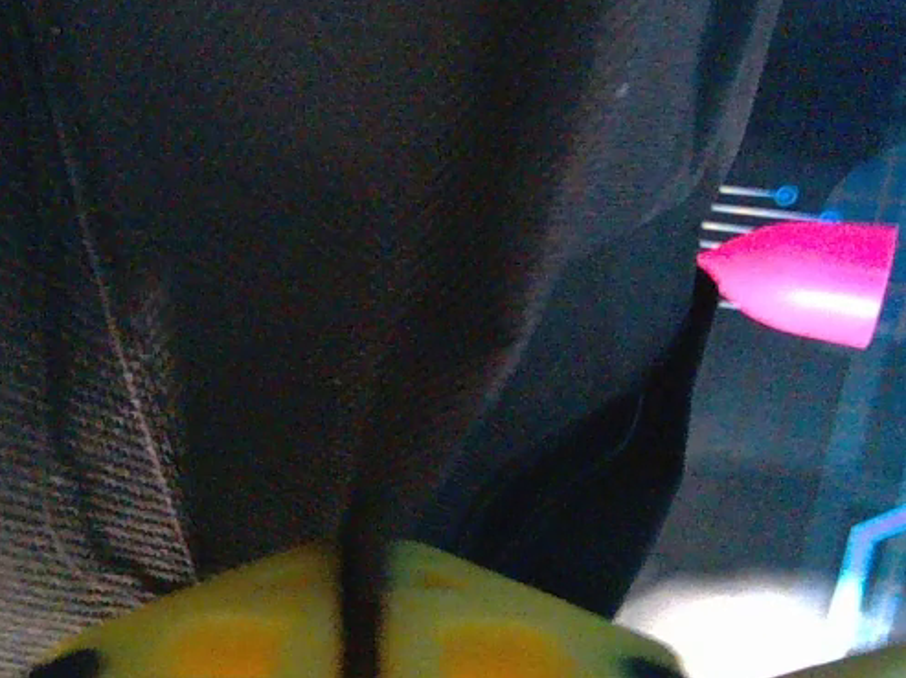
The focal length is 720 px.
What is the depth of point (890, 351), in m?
0.627
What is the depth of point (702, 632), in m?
0.701
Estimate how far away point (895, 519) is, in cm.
62.0
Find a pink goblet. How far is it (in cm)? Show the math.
Location: (804, 272)
Edges: (781, 330), (803, 220)
Apparent size = √((803 - 781)² + (330 - 220)²) = 112 px
Actual size ≈ 7.8 cm
Distance from the camera = focal length × actual size / apparent size = 720 × 7.8 / 112 = 50.1 cm
